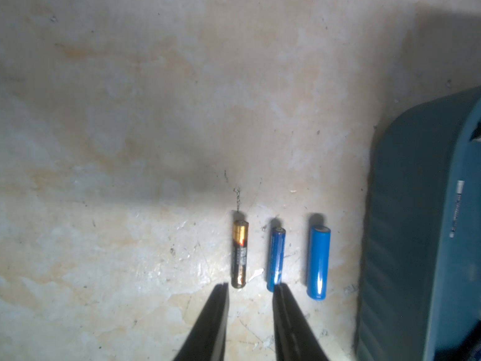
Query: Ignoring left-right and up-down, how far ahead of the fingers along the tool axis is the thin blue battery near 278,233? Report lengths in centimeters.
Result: ~4.7cm
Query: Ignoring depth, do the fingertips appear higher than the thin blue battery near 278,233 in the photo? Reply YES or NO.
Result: NO
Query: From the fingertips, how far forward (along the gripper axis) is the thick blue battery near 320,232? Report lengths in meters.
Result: ~0.049m
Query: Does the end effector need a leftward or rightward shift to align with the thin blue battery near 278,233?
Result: Right
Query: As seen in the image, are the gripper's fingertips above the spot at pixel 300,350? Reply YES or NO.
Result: YES
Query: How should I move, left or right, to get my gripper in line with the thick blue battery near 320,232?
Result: Right
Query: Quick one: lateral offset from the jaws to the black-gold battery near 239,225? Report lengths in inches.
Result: 0.5in to the left
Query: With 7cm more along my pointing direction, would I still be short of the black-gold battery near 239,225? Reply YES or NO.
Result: NO
